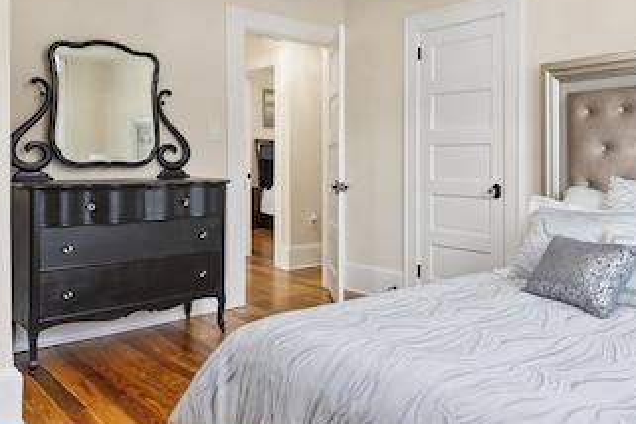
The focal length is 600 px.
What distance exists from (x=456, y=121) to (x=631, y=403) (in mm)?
2832

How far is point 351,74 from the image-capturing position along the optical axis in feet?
15.5

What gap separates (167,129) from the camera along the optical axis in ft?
13.5

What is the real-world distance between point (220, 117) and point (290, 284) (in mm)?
1608

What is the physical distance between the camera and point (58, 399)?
2.95 m

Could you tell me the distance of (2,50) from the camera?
254 cm

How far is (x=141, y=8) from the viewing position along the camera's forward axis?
3.99 m

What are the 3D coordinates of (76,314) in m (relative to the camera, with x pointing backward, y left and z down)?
(-3.43, 1.18, 0.50)

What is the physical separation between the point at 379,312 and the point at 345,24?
10.7ft

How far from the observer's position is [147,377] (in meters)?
3.16

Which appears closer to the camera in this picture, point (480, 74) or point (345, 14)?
point (480, 74)

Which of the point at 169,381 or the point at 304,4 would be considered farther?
the point at 304,4

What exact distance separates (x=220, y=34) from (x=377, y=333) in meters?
3.04

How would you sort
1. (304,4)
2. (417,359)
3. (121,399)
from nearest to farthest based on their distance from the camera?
(417,359), (121,399), (304,4)

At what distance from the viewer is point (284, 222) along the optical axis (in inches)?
237

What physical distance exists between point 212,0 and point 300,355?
3108 mm

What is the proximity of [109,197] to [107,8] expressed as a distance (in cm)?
123

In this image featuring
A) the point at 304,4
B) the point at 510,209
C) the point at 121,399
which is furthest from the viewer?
the point at 304,4

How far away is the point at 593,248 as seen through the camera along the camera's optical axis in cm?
209

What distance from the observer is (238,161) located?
14.3 ft

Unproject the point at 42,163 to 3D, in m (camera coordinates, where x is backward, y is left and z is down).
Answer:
(-3.70, 1.47, -0.28)

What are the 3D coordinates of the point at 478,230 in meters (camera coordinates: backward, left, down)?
(-3.76, -1.04, 0.12)
